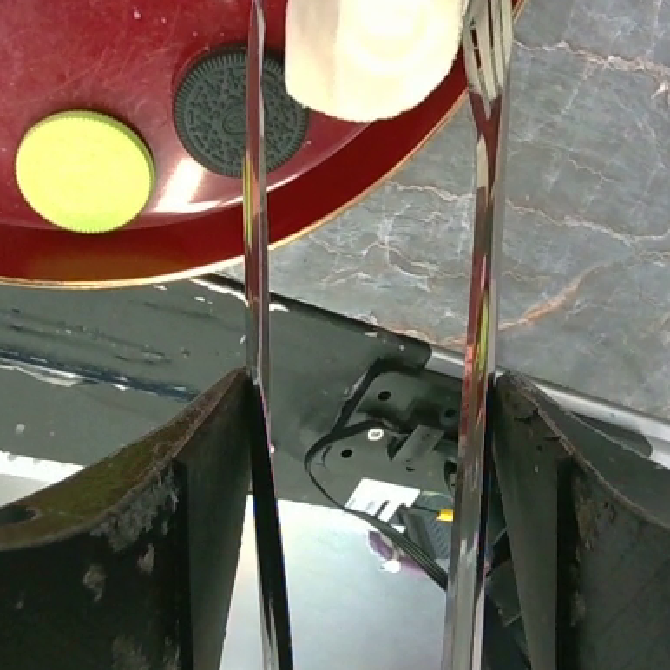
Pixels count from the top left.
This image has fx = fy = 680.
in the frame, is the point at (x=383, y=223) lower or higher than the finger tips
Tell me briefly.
The point at (x=383, y=223) is higher in the frame.
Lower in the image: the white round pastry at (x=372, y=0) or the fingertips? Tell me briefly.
In the image, the fingertips appear lower than the white round pastry at (x=372, y=0).
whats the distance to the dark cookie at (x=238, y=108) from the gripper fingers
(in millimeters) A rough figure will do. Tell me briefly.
The dark cookie at (x=238, y=108) sits 128 mm from the gripper's fingertips.
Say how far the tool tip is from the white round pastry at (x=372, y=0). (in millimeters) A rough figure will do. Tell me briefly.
Straight-line range from the fingertips to the white round pastry at (x=372, y=0): 115 mm.
